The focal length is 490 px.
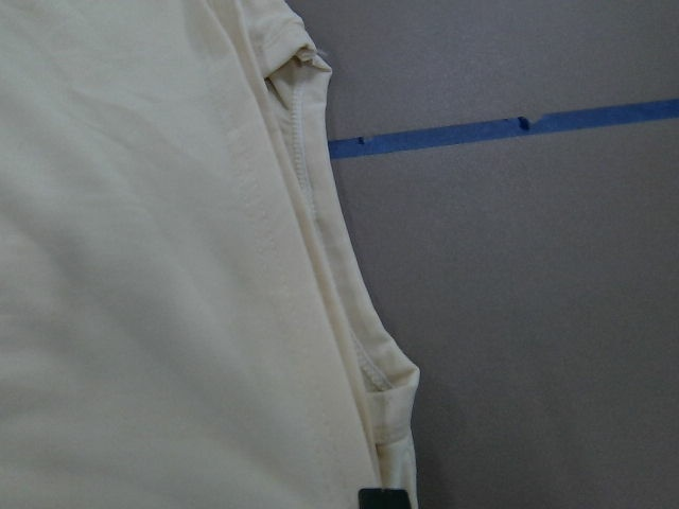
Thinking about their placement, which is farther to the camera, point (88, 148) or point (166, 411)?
point (88, 148)

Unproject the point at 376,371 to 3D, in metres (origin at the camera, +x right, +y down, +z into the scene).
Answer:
(0.014, 0.046, 0.190)

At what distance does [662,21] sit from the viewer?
244mm

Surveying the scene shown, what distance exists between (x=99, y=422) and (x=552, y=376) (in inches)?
6.91

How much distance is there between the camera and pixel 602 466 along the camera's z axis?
18.0cm

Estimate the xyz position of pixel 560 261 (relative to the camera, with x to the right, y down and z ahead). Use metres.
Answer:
(0.092, 0.004, 0.206)

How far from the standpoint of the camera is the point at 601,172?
0.218 meters

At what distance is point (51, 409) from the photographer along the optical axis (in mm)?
189

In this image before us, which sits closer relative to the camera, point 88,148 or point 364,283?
point 364,283

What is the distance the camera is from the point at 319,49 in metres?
0.249

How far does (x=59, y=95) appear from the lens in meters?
0.245

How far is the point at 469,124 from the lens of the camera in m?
0.230

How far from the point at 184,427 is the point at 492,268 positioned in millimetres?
138

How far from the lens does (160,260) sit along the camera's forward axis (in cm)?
20.5

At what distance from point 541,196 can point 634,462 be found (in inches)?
4.33

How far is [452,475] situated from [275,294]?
3.77 inches

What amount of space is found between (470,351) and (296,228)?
0.087m

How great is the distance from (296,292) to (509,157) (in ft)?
0.376

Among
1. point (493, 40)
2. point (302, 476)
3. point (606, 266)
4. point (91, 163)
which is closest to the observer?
point (302, 476)

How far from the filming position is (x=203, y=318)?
0.197 m

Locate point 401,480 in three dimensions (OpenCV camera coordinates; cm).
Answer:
(2.2, 8.1, 17.4)

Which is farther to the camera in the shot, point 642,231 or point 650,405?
point 642,231

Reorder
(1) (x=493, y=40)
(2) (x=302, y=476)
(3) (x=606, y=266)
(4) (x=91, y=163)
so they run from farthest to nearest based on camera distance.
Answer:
(1) (x=493, y=40) → (4) (x=91, y=163) → (3) (x=606, y=266) → (2) (x=302, y=476)
